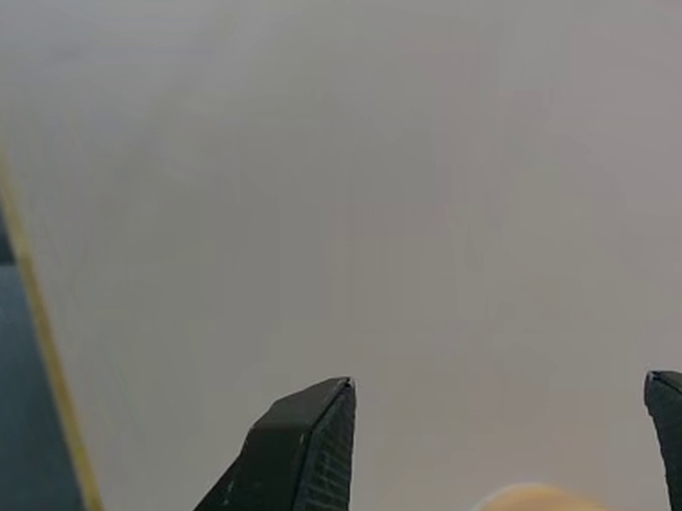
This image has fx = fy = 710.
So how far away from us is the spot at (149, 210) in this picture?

Around 234 mm.

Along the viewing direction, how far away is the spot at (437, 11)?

It's roughly 242 mm from the lens.

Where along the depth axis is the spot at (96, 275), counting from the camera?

It's roughly 233 mm from the lens.

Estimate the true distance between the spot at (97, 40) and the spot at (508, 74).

My estimate is 133 mm.

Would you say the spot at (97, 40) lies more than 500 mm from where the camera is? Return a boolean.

false

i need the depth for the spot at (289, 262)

It's about 237 mm away.

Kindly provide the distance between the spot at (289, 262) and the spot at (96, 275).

I get 60 mm.

